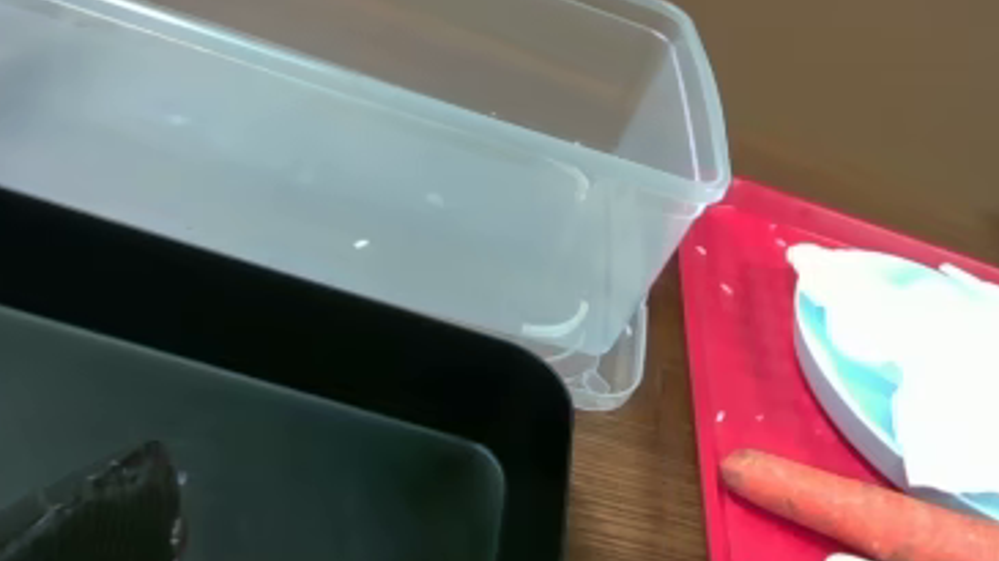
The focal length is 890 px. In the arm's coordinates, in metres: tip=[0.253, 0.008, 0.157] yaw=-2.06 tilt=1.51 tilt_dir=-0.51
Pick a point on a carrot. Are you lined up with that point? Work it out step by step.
Carrot: pixel (893, 524)
Where the gripper would land, going straight down: below the image
Gap right in the image: about 0.164 m
Gap up in the image: about 0.152 m
Image right, in the arm's axes = (cos(yaw), sin(yaw)) = (cos(-2.06), sin(-2.06)) = (-0.470, -0.883)
Image up, in the arm's axes = (-sin(yaw), cos(yaw)) = (0.883, -0.470)
Move = gap right * image right + gap up * image up = 0.164 * (-0.470, -0.883) + 0.152 * (0.883, -0.470) = (0.057, -0.216) m
New position = tip + move = (0.253, 0.008) + (0.057, -0.216) = (0.310, -0.208) m
Distance to move = sqrt(0.057^2 + (-0.216)^2) = 0.223 m
Lined up (within 0.02 m)? 0.223 >= 0.02, so no
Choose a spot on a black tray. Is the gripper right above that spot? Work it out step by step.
Black tray: pixel (20, 392)
Where the gripper would land, going straight down: below the image
Gap right in the image: about -0.125 m
Gap up in the image: about 0.129 m
Image right, in the arm's axes = (cos(yaw), sin(yaw)) = (cos(-2.06), sin(-2.06)) = (-0.470, -0.883)
Image up, in the arm's axes = (-sin(yaw), cos(yaw)) = (0.883, -0.470)
Move = gap right * image right + gap up * image up = -0.125 * (-0.470, -0.883) + 0.129 * (0.883, -0.470) = (0.173, 0.050) m
New position = tip + move = (0.253, 0.008) + (0.173, 0.050) = (0.426, 0.058) m
Distance to move = sqrt(0.173^2 + 0.050^2) = 0.180 m
Lined up (within 0.02 m)? 0.180 >= 0.02, so no
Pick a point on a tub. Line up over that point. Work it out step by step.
Tub: pixel (294, 64)
Where the gripper would land, going straight down: below the image
Gap right in the image: about -0.083 m
Gap up in the image: about 0.190 m
Image right, in the arm's axes = (cos(yaw), sin(yaw)) = (cos(-2.06), sin(-2.06)) = (-0.470, -0.883)
Image up, in the arm's axes = (-sin(yaw), cos(yaw)) = (0.883, -0.470)
Move = gap right * image right + gap up * image up = -0.083 * (-0.470, -0.883) + 0.190 * (0.883, -0.470) = (0.207, -0.016) m
New position = tip + move = (0.253, 0.008) + (0.207, -0.016) = (0.460, -0.008) m
Distance to move = sqrt(0.207^2 + (-0.016)^2) = 0.208 m
Lined up before moving (within 0.02 m)? 0.208 >= 0.02, so no
